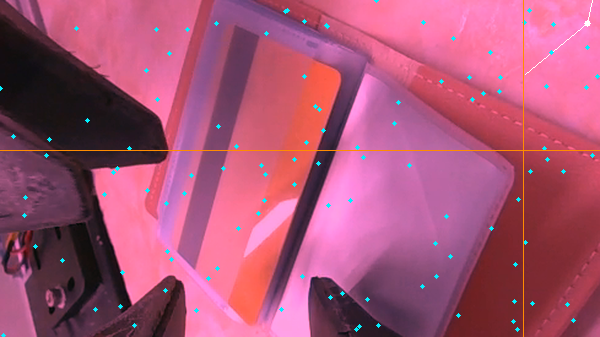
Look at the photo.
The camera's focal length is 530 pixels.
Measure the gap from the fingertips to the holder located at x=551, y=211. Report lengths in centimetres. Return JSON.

{"result_cm": 7.8}

